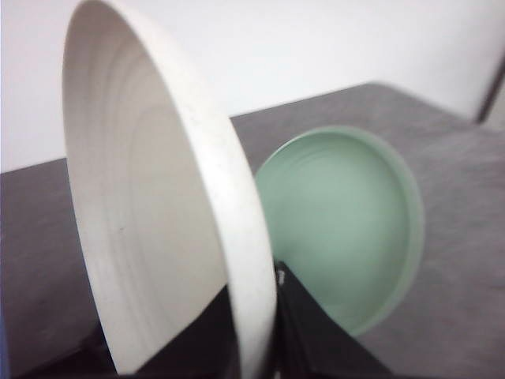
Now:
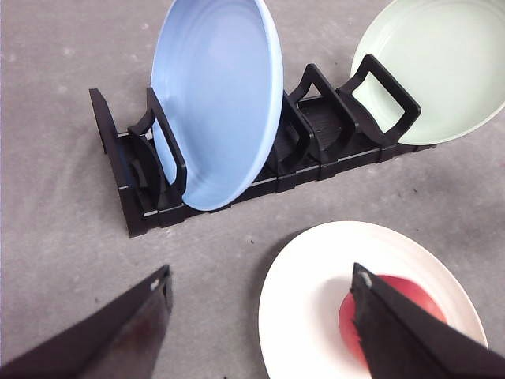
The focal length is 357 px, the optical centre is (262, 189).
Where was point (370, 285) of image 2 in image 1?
on the gripper
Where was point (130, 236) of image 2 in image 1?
out of view
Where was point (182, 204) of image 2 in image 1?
out of view
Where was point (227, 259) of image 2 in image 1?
out of view
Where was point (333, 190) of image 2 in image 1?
out of view
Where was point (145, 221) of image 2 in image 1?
out of view
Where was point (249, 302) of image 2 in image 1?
out of view
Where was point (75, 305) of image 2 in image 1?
out of view
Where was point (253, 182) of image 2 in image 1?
out of view
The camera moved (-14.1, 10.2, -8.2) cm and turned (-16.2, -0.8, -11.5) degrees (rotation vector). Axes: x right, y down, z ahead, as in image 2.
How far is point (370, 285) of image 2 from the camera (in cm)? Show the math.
Match in image 1: it moves with the camera, so can't triangulate
Depth by eye ≈ 10.8 cm
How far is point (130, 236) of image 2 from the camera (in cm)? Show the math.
Match in image 1: out of view, so can't triangulate
Depth by eye ≈ 34.1 cm
